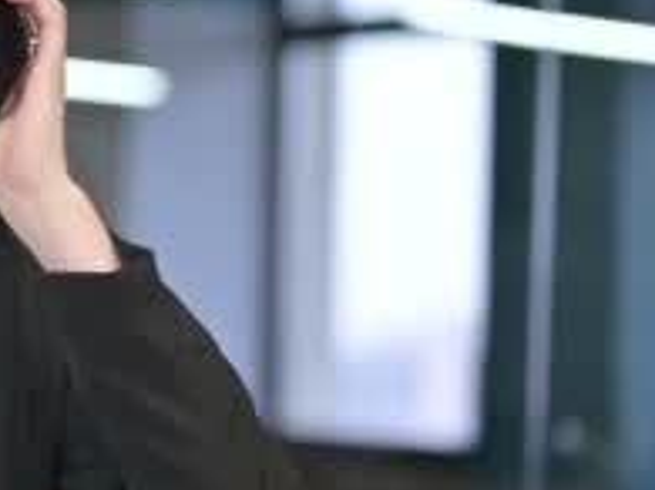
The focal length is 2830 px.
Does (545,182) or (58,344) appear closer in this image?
(58,344)

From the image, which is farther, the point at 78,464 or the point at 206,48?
the point at 206,48

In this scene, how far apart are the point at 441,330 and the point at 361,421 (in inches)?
10.8

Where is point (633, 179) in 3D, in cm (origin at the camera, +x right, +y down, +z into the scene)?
(59, -13, 553)

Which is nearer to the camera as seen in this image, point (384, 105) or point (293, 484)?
point (293, 484)

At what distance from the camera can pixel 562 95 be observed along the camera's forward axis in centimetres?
560

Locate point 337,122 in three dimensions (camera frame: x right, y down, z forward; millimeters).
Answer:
(21, -253, 5849)

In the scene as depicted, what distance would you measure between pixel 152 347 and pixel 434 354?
3.71m

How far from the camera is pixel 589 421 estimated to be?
5587 mm

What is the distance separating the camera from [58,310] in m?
1.99

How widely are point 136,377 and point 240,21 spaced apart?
405cm

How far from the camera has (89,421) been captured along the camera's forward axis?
84.3 inches

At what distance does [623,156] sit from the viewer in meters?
5.53

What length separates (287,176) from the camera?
19.4 feet

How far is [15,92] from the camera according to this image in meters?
2.20

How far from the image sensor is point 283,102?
594 centimetres

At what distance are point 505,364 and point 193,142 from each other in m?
0.85

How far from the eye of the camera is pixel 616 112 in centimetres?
554

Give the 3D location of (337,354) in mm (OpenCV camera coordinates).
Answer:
(21, 225, 5850)

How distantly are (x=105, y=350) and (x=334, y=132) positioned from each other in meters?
3.87

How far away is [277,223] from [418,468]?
0.60m
